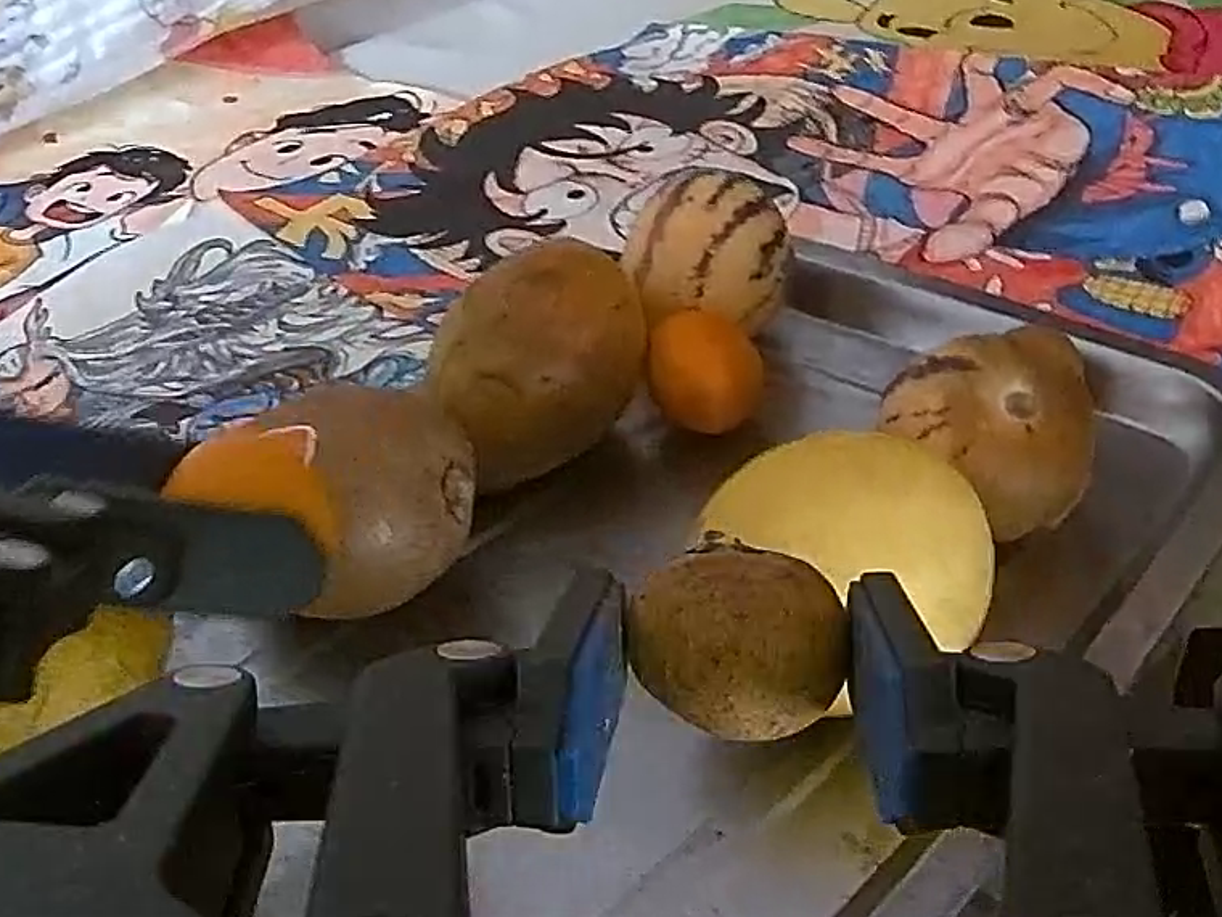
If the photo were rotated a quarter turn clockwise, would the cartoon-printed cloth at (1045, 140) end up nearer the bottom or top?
Bottom.
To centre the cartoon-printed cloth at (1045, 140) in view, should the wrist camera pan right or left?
Right.
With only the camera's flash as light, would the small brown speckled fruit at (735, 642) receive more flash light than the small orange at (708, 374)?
Yes.
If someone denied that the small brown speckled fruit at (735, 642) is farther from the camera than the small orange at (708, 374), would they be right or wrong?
Right.
